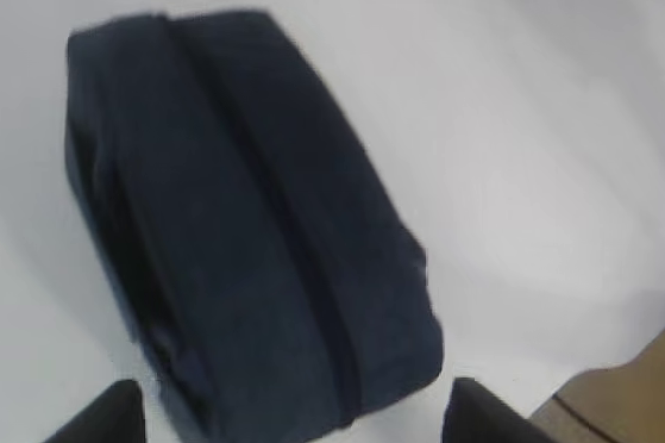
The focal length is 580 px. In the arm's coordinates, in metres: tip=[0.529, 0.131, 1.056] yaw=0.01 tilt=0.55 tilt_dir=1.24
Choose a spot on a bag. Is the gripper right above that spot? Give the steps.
Bag: at (327, 350)
Going straight down, the gripper lands at: (230, 388)
Error right in the image ≈ 0.040 m
Error up in the image ≈ 0.016 m
Image right, in the arm's axes = (cos(yaw), sin(yaw)) = (cos(0.01), sin(0.01)) = (1.000, 0.010)
Image up, in the arm's axes = (-sin(yaw), cos(yaw)) = (-0.010, 1.000)
Move = error right * image right + error up * image up = 0.040 * (1.000, 0.010) + 0.016 * (-0.010, 1.000) = (0.040, 0.016) m
Target = tip + move = (0.529, 0.131) + (0.040, 0.016) = (0.569, 0.147) m
Length of the move = sqrt(0.040^2 + 0.016^2) = 0.043 m
Lined up (within 0.02 m)? 0.043 >= 0.02, so no
